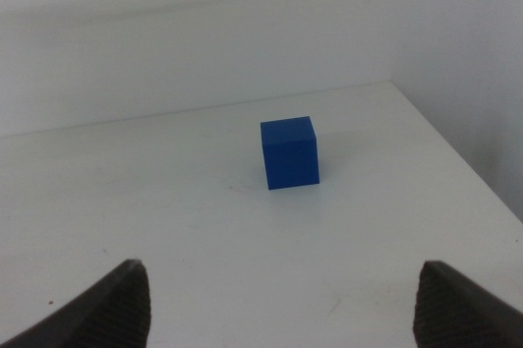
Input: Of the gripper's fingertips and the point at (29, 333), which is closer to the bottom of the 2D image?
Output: The point at (29, 333)
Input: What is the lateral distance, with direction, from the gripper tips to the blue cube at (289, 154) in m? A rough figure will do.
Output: Right: 0.02m
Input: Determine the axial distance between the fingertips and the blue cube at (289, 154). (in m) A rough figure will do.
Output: About 0.29m
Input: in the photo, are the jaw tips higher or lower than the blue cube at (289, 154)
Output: Lower
